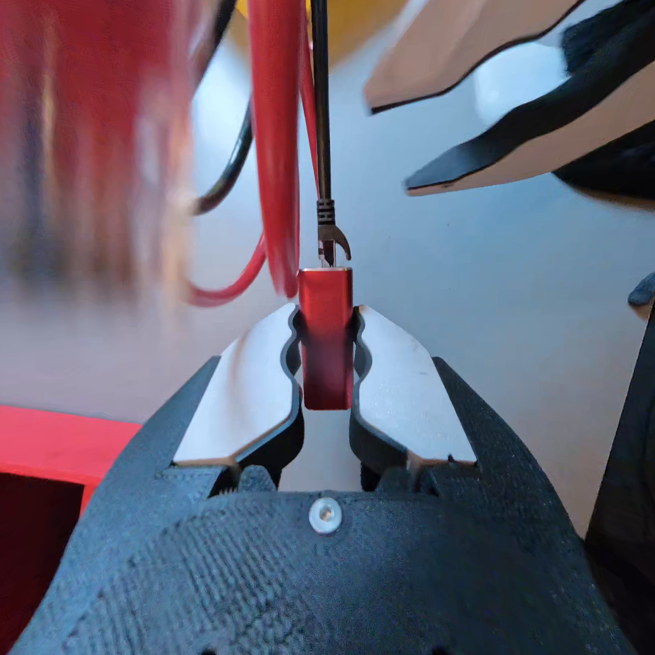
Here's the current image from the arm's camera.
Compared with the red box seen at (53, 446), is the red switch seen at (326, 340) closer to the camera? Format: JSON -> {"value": true}
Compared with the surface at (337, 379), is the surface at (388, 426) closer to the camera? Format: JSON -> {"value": true}
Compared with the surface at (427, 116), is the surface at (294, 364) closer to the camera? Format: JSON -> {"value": true}
